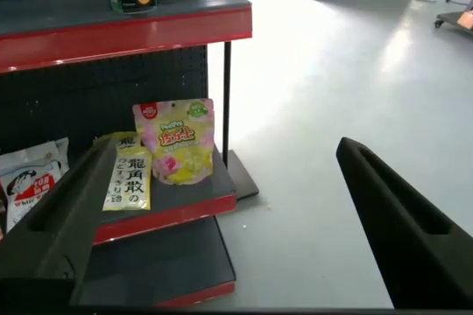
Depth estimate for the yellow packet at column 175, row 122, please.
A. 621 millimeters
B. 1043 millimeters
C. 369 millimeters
A.
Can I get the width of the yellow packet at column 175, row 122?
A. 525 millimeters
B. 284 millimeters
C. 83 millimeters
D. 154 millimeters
D.
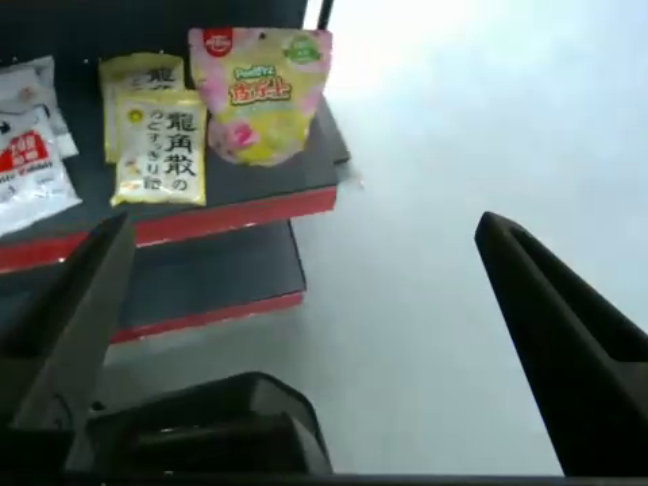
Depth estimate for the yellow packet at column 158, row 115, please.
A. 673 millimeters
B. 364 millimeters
A.
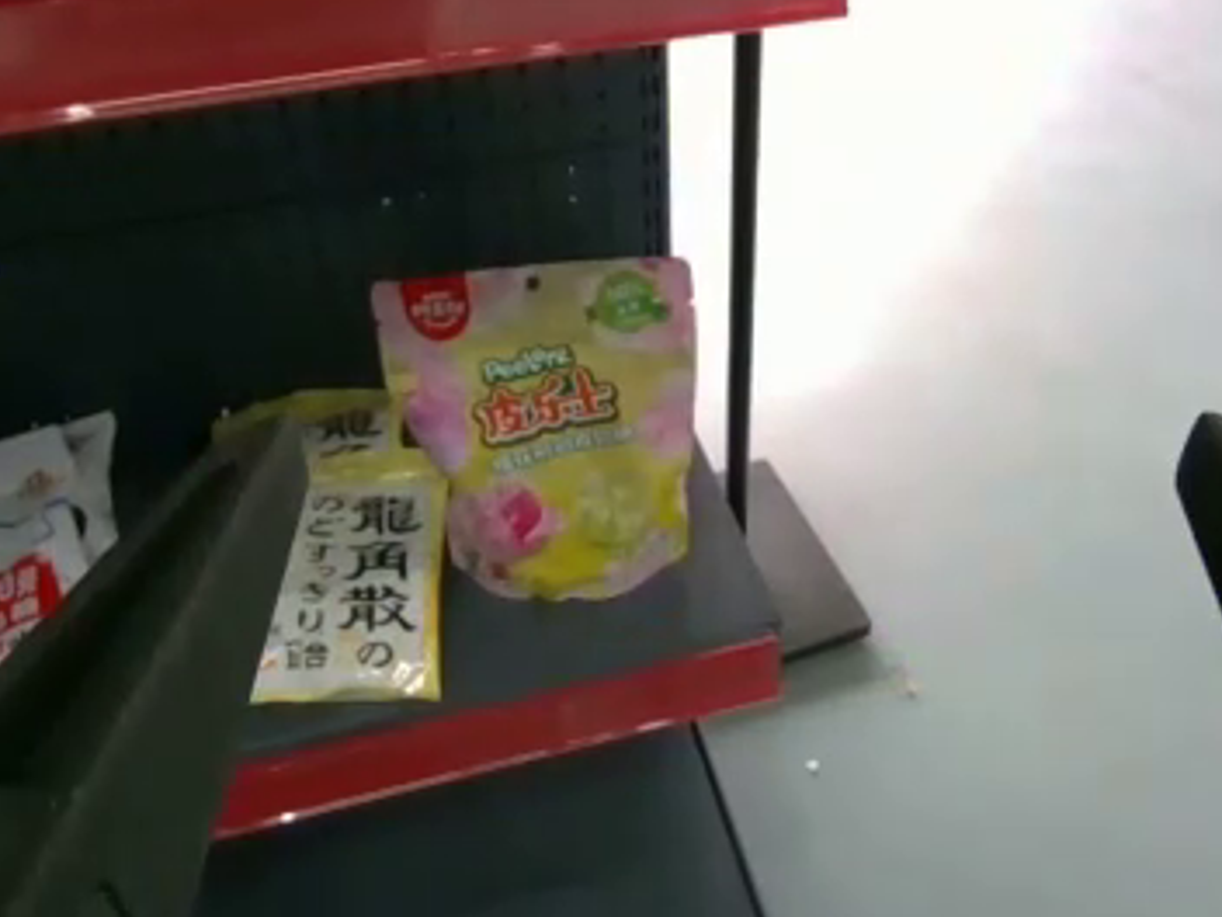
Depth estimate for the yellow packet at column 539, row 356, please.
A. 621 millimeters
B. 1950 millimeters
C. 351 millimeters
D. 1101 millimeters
A.
